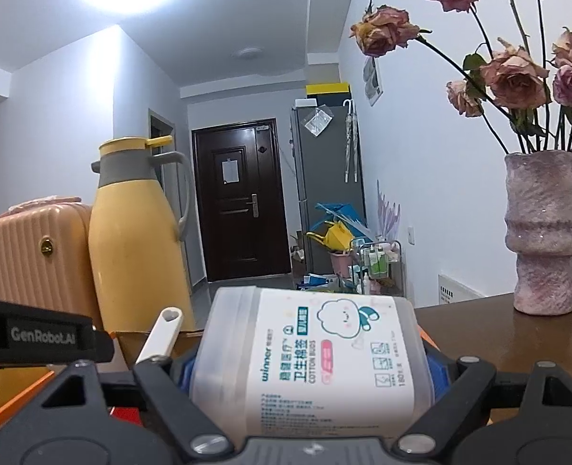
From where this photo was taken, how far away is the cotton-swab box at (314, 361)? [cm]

Somewhere near 10.4 cm.

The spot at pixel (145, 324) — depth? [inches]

Approximately 17.2 in.

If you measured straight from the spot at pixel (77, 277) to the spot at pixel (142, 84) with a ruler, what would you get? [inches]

Roughly 132.4 in in a straight line.

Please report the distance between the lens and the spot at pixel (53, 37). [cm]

I'd estimate 232.7 cm.

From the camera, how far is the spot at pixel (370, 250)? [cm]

Estimated at 190.9 cm.

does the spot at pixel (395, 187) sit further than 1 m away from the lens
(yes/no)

Yes

